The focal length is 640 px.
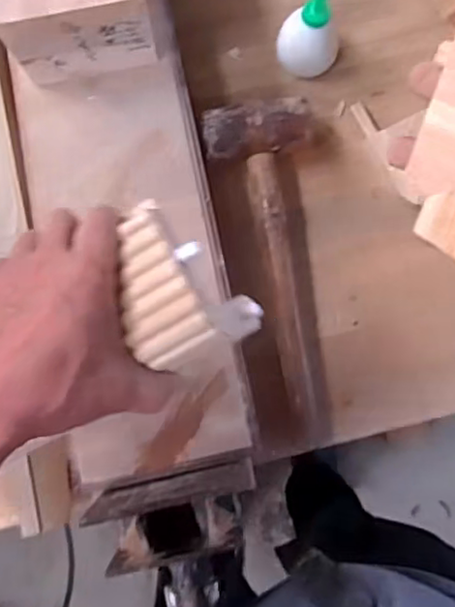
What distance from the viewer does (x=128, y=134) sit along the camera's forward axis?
579mm

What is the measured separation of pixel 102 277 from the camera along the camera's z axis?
1.214 feet

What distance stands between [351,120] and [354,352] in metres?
0.237

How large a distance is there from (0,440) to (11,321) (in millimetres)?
60

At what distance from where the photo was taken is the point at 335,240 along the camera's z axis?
0.650m

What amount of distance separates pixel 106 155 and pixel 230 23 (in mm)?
216

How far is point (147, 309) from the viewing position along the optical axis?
0.382 m

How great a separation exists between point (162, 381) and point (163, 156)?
26.1 cm

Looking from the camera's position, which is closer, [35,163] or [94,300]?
[94,300]

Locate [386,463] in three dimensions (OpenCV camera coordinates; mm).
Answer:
(332, 318, 1403)

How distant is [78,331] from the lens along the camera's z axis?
0.358m

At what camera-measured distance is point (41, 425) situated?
35.2cm

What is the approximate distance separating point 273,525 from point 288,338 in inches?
33.99

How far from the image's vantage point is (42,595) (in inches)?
52.08

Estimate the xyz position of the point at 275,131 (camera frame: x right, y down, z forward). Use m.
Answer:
(0.046, -0.169, 0.593)

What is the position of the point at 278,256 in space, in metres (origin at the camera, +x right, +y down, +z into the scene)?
(0.048, -0.050, 0.610)

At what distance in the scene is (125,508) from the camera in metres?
0.496

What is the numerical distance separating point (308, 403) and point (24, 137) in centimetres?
36.4

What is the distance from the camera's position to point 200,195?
0.578m
